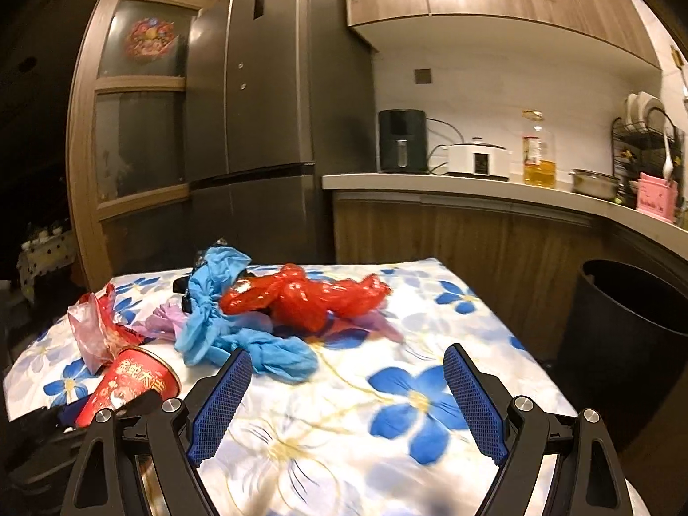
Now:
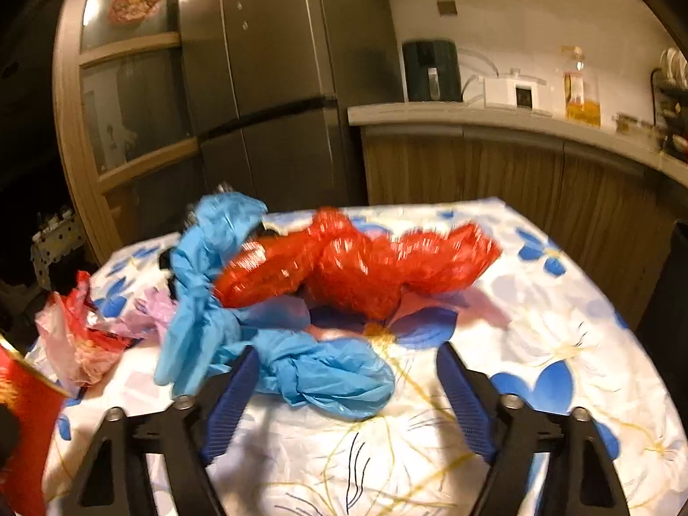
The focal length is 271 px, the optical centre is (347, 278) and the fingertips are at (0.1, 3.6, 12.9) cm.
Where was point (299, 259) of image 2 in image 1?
[269, 290]
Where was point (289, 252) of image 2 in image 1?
[263, 285]
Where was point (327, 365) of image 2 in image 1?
[278, 348]
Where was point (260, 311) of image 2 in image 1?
[243, 320]
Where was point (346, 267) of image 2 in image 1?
[295, 297]
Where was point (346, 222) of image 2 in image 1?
[300, 273]
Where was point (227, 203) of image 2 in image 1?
[225, 253]
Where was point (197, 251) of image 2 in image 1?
[206, 281]
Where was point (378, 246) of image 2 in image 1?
[315, 286]
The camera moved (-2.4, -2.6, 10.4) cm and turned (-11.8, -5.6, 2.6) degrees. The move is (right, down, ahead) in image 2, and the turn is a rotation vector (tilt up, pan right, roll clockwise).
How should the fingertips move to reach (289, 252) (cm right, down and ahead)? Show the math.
In image 1: (263, 285)
Lens distortion: too large to triangulate
Estimated depth ≈ 13.8 cm
Right of the camera = (x − centre x) × depth / focal length = (289 − 347) × 13.8 / 271 = -3.0 cm
Down from the camera = (y − centre y) × depth / focal length = (252 − 278) × 13.8 / 271 = -1.3 cm
Offset = (right, down, depth) − fingertips = (-3.0, -1.3, 13.8) − (0.1, 3.6, 12.9) = (-3.1, -4.9, 0.9) cm
Between the fingers? no
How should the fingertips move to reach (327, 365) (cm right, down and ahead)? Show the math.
In image 1: (278, 348)
Lens distortion: small
Corrected for the turn = (278, 348) rotated by (11.8, 5.6, -2.6) degrees = (309, 292)
Parallax in y = 292 − 365 = -73 px
Pixels from centre = 292 − 278 = 14 px
Depth = (focal length × move down − pixels from centre × move ahead) / parallax = (271 × (-2.6) − 14 × 10.4) / (-73) = (-704.6 − 145.6) / (-73) = -850.2 / (-73) = 11.6 cm
Right of the camera ≈ -0.9 cm
Down from the camera ≈ 4.0 cm
Offset = (right, down, depth) − fingertips = (-0.9, 4.0, 11.6) − (0.1, 3.6, 12.9) = (-1.0, 0.4, -1.3) cm
Between the fingers? yes
